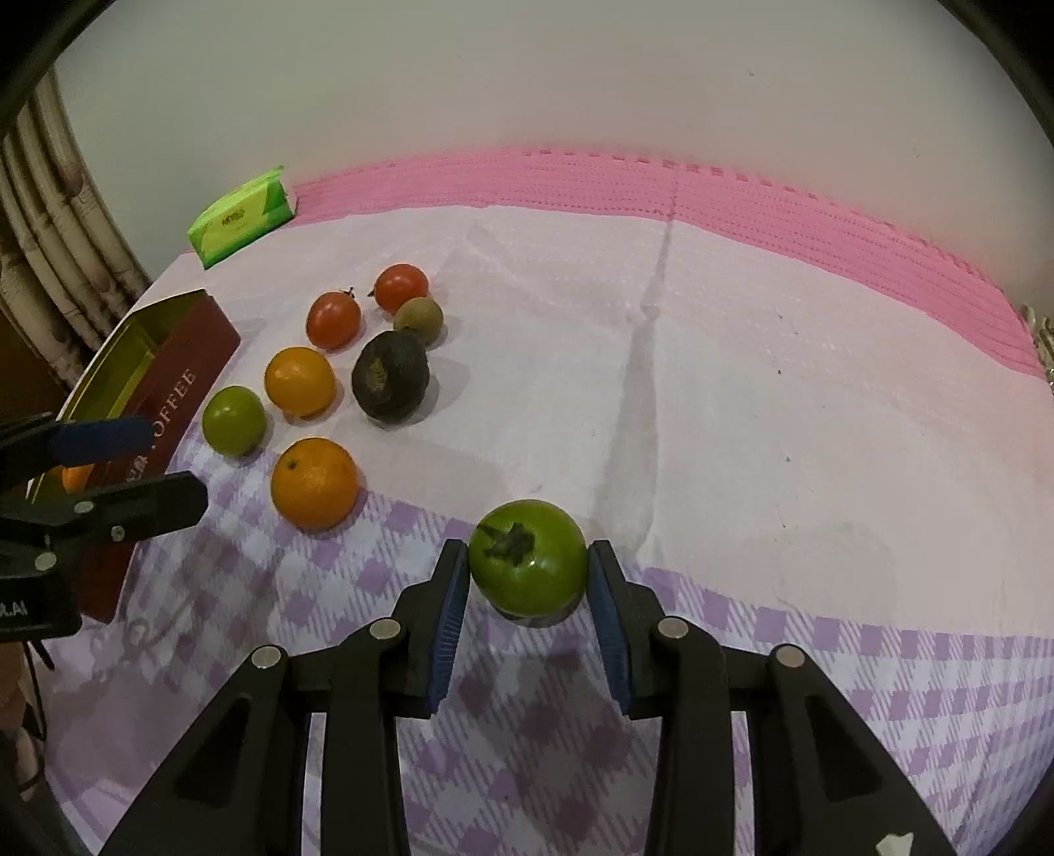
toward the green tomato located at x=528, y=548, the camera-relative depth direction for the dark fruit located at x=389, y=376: closer
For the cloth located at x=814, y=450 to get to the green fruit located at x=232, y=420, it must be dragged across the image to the left.
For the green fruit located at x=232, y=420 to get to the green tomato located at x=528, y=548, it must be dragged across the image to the right.
